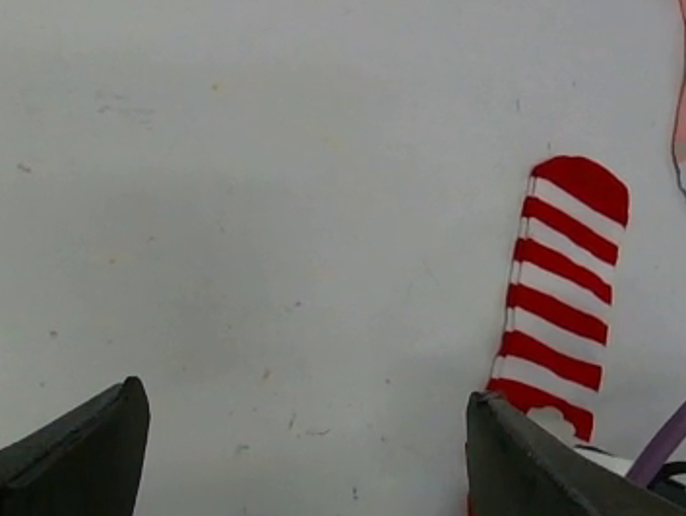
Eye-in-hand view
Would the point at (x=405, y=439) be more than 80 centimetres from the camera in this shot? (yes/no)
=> No.
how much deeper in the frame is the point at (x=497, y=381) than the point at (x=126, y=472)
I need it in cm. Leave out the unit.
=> 30.9
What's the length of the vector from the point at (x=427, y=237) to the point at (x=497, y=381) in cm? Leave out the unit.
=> 9.4
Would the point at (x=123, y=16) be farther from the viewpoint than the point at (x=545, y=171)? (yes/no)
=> No.
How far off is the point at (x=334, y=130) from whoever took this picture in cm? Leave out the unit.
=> 43.1
